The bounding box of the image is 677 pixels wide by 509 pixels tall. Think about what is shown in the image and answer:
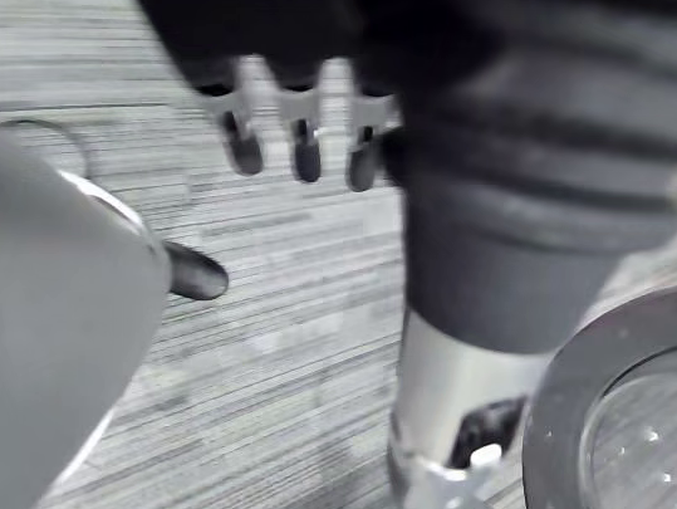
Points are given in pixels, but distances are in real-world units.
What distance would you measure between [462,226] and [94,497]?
644mm

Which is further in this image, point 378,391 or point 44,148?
point 378,391

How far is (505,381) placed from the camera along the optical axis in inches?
2.93

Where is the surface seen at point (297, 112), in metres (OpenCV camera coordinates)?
(-0.013, -0.046, 0.125)

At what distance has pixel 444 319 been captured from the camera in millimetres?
70

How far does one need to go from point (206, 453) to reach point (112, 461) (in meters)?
0.117

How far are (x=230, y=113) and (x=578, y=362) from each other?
19.88 inches

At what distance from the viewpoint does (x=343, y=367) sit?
64.2 centimetres

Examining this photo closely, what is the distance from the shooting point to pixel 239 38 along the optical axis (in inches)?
2.53

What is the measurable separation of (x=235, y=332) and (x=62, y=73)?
1.391 ft

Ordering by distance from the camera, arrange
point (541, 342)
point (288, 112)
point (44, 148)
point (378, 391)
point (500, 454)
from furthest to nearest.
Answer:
point (378, 391)
point (44, 148)
point (288, 112)
point (500, 454)
point (541, 342)

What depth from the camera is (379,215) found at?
686mm

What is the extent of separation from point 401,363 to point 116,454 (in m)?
0.582

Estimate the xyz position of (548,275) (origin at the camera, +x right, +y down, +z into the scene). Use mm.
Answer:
(32, 3, 56)

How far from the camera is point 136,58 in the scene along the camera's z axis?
0.560m

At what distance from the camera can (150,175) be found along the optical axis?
0.555 meters

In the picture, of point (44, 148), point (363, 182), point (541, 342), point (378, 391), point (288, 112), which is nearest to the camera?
point (541, 342)

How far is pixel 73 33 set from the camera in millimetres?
535

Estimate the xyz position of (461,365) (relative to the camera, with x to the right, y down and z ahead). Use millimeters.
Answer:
(24, 22, 74)

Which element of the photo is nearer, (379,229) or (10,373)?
(10,373)

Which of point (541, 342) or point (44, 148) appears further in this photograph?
point (44, 148)

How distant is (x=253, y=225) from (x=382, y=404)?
37.9 centimetres

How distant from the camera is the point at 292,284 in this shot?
2.034 ft
